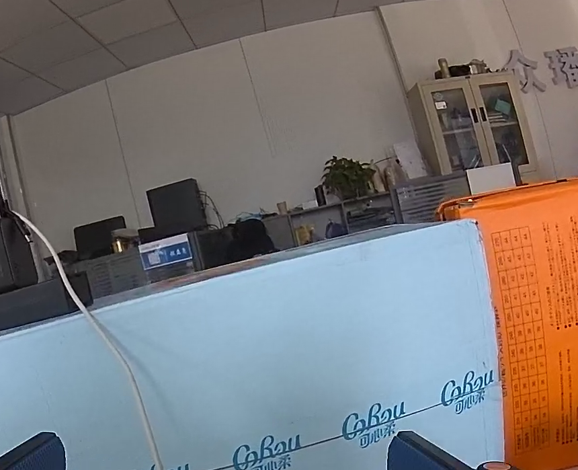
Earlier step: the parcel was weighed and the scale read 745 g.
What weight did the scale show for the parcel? The scale showed 745 g.
I need the actual distance from point <439, 168> to point <544, 110>, not the on-screen one. In m, please. Best guess: 1.3 m.
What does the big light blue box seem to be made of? It seems to be made of cardboard.
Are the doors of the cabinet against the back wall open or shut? Shut
Point <309, 97> — depth in m? Estimated at 3.9 m.
Distance between the long light blue box at <240, 380> and the orange box at <570, 327> please
In m, please. I'd say 0.3 m.
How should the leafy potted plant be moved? Hold it by the pot and keep it upright.
